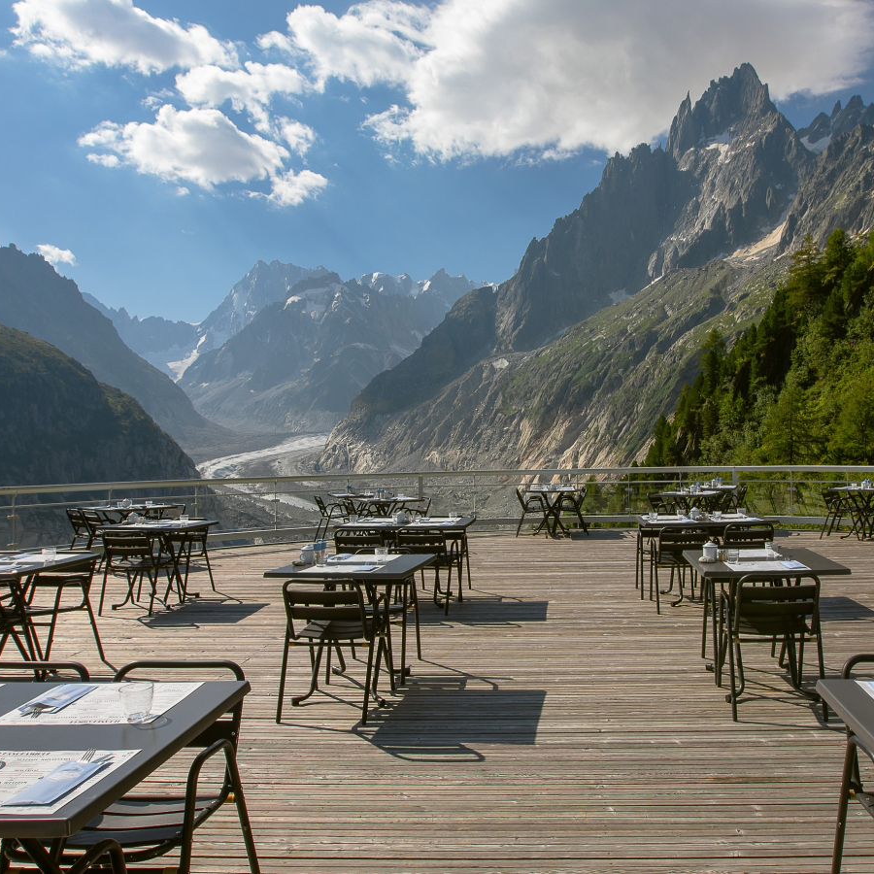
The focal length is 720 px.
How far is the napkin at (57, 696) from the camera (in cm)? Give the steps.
Edges: (18, 708), (96, 687)
True size ~ 24.4 cm
Apparent size = sqrt((96 - 18)**2 + (708 - 687)**2) = 81 px
Distance from the camera = focal length * true size / apparent size = 720 * 24.4 / 81 = 216.9 cm
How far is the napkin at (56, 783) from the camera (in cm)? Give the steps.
Edges: (1, 804), (110, 756)
True size ~ 25.3 cm
Apparent size = sqrt((110 - 1)**2 + (804 - 756)**2) = 119 px
Distance from the camera = focal length * true size / apparent size = 720 * 25.3 / 119 = 153.1 cm
